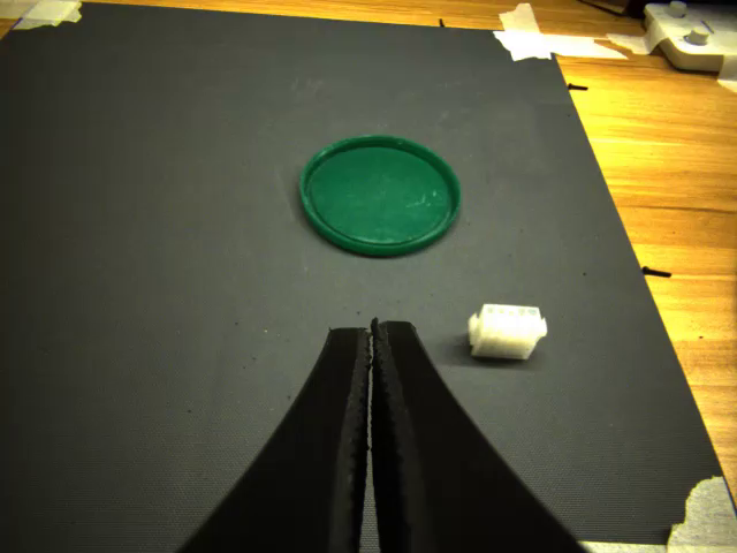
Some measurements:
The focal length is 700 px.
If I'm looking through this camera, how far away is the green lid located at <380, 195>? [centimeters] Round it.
37 cm
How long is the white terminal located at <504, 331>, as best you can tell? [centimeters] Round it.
3 cm
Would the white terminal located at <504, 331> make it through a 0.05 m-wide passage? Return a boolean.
True
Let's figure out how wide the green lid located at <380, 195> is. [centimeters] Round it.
8 cm
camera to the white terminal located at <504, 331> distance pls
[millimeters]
296 mm
